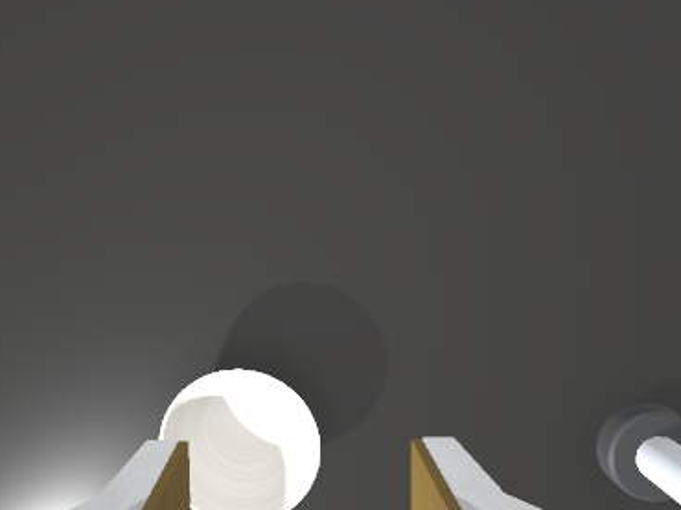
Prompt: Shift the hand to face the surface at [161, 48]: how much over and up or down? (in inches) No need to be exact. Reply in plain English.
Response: For a straight-on approach to the surface at [161, 48], shift the end effector 5 inches to the left and 9 inches up.

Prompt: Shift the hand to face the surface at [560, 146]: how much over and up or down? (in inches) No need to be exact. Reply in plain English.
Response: For a straight-on approach to the surface at [560, 146], shift the end effector 10 inches to the right and 5 inches up.

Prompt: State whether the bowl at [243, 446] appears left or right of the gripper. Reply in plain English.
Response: To line up with the bowl, the gripper must shift left.

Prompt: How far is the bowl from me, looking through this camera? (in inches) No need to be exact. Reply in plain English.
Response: The bowl lies at roughly 17 inches from the camera.

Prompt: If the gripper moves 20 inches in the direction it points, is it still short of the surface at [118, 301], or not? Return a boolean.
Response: false

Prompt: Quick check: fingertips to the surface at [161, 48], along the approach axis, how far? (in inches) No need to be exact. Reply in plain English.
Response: The surface at [161, 48] lies ahead of the gripper tips, along the gripper axis, by 13 inches.

